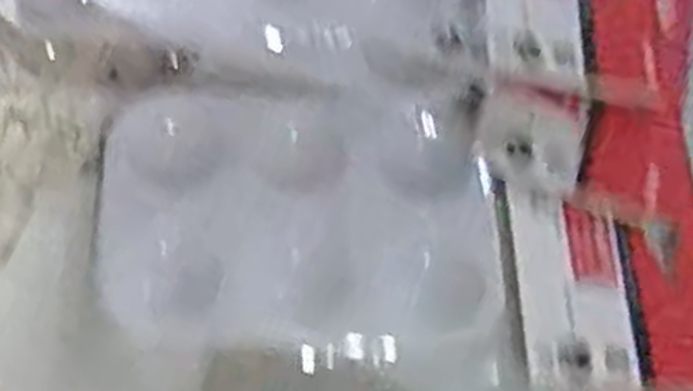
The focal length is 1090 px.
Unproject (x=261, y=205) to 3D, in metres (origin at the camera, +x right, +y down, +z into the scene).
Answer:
(-0.027, 0.003, 0.343)

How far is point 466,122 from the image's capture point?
360 mm

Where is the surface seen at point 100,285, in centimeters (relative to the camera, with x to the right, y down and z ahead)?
(-7.5, 2.8, 33.3)

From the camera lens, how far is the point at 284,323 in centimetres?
33.2

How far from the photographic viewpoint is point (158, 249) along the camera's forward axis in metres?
0.334

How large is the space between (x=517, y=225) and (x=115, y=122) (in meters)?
0.135

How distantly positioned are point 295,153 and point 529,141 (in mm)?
75

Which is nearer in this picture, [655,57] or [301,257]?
[301,257]

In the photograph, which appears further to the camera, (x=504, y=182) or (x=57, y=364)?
(x=504, y=182)

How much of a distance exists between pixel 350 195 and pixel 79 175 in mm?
88

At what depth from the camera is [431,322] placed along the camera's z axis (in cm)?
34.2

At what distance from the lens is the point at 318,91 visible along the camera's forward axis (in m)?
0.360

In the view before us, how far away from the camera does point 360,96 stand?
360 millimetres

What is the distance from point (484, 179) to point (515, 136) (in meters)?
0.018

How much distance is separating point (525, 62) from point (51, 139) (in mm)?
159

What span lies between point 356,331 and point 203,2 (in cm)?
11.4

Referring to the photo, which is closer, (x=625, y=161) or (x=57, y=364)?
(x=57, y=364)

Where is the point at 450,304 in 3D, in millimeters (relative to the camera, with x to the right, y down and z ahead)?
(31, 33, 345)

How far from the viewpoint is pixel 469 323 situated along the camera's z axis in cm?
34.5

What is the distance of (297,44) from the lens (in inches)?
13.90

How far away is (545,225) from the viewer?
35.9cm
